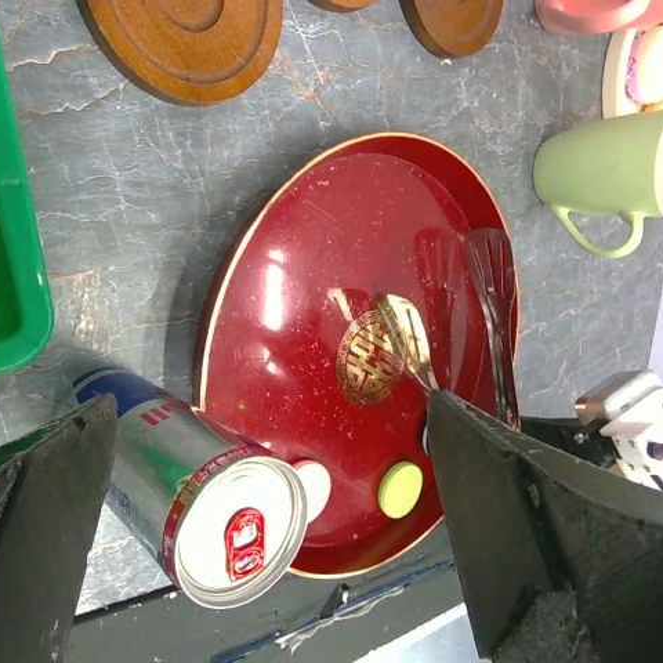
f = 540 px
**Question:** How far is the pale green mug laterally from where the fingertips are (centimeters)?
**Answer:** 26.9 cm to the right

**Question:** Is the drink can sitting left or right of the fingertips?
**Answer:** left

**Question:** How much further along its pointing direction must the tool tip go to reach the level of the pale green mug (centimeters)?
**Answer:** 27.9 cm

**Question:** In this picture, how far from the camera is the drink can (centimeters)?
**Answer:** 16.7 cm

